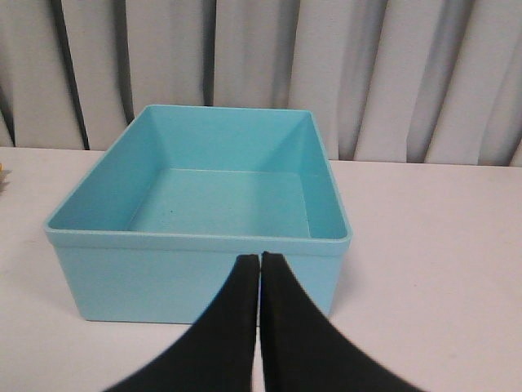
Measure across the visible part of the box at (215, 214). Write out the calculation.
Physical size ≈ 23.4 cm
Endpoints: (55, 210), (346, 219)
Size in pixels = √((346 - 55)² + (219 - 210)²) = 291 px
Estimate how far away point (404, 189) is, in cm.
59.4
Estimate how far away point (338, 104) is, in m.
0.62
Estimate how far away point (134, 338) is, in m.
0.34
